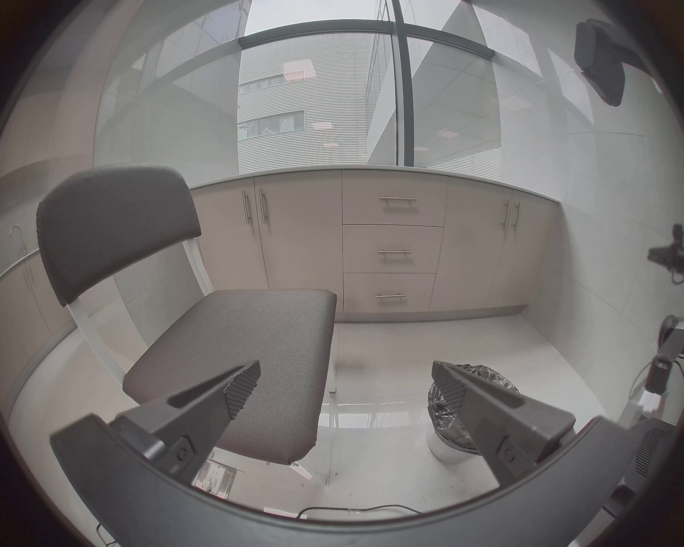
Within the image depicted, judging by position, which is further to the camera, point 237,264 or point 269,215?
point 237,264

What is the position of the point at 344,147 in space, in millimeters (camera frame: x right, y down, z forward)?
(12, -840, 1082)

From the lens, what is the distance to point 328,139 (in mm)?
1060

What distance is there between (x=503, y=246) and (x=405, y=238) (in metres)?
0.558

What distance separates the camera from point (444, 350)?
796 millimetres

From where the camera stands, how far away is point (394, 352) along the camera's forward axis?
81.6 centimetres

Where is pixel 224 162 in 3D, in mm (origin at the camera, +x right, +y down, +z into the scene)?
(-779, -739, 979)

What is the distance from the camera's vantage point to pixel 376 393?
0.627 m

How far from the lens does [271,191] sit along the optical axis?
0.699 meters

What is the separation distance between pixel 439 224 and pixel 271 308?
0.734 m

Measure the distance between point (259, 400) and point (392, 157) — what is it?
1380 mm

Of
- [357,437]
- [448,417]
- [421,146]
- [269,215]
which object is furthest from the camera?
[421,146]

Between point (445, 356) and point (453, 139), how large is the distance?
53.74 inches

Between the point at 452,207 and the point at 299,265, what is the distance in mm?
735

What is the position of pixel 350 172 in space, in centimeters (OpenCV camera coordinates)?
(3.1, -39.5, 66.5)

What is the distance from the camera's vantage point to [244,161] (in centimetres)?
112.2

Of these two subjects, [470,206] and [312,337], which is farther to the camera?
[470,206]

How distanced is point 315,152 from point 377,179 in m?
0.696

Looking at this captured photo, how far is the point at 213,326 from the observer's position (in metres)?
0.327

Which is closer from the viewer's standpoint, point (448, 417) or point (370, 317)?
point (448, 417)

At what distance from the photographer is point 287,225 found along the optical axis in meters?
0.761

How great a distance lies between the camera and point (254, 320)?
34.7 centimetres

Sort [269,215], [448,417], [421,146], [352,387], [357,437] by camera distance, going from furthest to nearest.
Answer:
[421,146], [269,215], [352,387], [357,437], [448,417]
